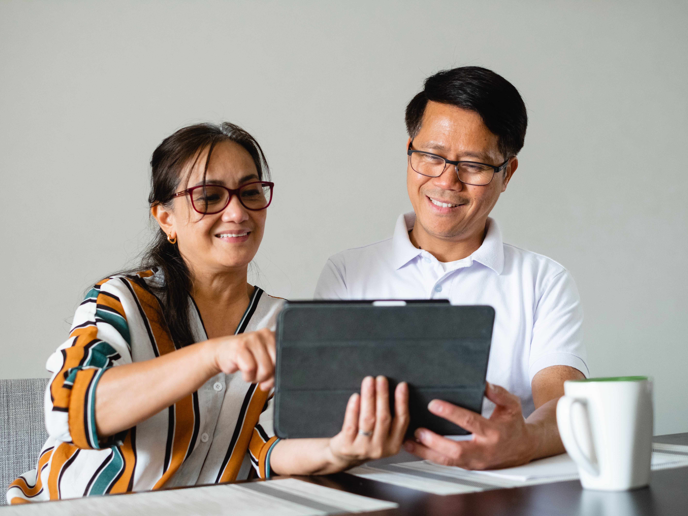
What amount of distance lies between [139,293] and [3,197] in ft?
5.41

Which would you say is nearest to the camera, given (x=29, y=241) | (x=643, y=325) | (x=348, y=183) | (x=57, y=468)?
(x=57, y=468)

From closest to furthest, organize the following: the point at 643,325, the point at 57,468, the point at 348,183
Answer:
the point at 57,468
the point at 348,183
the point at 643,325

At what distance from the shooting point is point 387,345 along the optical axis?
2.80 feet

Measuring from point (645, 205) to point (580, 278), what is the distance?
60 cm

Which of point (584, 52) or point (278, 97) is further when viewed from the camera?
point (584, 52)

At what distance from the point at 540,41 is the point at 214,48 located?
185cm

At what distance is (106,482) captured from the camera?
1227mm

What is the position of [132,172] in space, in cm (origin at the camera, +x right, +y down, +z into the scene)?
(-92, -37, 289)

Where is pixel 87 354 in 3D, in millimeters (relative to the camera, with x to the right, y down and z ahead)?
(-423, 160, 1100)

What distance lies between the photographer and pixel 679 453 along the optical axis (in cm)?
107

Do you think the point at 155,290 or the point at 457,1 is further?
the point at 457,1

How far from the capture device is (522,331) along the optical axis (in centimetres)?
172

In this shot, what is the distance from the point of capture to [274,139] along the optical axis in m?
3.17

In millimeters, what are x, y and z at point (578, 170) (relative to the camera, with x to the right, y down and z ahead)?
(1328, -495, 3801)

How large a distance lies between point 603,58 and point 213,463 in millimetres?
3462

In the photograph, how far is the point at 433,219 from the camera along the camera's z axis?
5.67 ft

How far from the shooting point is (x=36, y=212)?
2.73 m

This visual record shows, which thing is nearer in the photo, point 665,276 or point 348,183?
point 348,183

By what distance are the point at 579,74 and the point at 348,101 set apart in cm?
144

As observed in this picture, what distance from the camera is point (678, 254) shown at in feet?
13.1

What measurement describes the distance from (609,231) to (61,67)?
2.98 m

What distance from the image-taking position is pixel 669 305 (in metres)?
3.97
